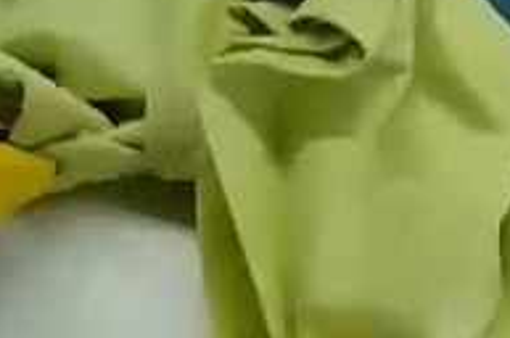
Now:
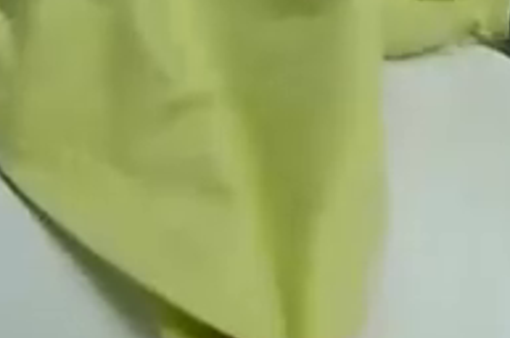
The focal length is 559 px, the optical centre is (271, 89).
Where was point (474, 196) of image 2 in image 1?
out of view
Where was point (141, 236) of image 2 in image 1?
out of view
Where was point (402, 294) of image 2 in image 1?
out of view
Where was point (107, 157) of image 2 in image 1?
out of view
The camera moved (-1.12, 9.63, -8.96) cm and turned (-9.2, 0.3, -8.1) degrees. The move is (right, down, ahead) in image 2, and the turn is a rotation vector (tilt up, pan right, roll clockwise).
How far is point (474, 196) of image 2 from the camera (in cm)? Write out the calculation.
Match in image 1: out of view, so can't triangulate
Estimated depth ≈ 16.8 cm
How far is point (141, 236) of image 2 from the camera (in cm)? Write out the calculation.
Match in image 1: out of view, so can't triangulate
Estimated depth ≈ 14.8 cm
